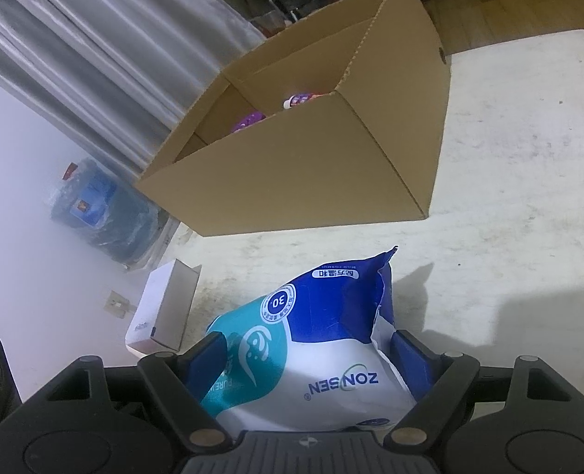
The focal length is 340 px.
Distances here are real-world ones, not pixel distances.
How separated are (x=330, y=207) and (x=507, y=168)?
12.8 cm

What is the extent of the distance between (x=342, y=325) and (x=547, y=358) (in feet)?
0.343

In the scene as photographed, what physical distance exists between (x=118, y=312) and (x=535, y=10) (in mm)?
2172

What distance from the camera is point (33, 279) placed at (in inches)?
36.81

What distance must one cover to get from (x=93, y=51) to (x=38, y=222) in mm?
646

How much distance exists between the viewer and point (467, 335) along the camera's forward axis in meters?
0.159

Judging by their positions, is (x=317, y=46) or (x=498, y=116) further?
(x=317, y=46)

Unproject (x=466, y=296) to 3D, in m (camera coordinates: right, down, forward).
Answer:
(0.095, 0.032, 0.171)

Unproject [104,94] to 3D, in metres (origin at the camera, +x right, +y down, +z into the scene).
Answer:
(-0.449, -0.341, 0.694)

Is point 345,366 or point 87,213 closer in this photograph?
point 345,366

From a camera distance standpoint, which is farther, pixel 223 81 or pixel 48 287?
pixel 48 287

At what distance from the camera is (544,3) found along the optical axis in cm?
100.8

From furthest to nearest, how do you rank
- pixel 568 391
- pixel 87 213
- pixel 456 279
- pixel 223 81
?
1. pixel 87 213
2. pixel 223 81
3. pixel 456 279
4. pixel 568 391

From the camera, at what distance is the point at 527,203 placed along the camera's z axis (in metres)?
0.174

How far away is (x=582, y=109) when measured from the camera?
0.574ft

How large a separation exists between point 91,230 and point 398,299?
108.0 centimetres

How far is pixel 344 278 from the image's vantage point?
130 mm

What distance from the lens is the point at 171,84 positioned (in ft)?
2.254

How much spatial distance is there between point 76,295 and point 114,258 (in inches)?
8.00

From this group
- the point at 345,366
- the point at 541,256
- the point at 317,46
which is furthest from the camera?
the point at 317,46

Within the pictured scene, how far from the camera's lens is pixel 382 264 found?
136 millimetres

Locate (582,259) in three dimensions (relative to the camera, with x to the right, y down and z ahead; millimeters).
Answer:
(150, 9, 134)

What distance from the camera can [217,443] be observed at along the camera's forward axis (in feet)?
0.180
